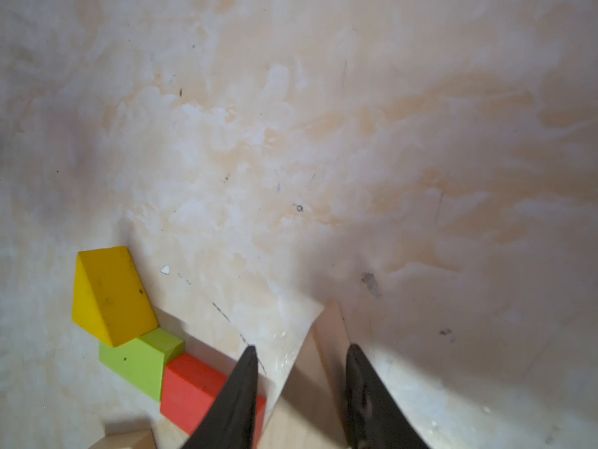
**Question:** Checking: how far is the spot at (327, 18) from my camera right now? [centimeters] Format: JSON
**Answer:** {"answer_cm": 11}

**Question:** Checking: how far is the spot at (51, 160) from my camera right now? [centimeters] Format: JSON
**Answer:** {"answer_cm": 21}

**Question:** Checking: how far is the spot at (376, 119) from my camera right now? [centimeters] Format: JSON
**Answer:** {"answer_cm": 11}

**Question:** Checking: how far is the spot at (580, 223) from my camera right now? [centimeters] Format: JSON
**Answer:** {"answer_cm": 8}

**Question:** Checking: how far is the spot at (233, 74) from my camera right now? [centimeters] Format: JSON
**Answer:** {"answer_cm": 14}

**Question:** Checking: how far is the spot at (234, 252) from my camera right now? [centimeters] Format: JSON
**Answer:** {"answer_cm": 14}

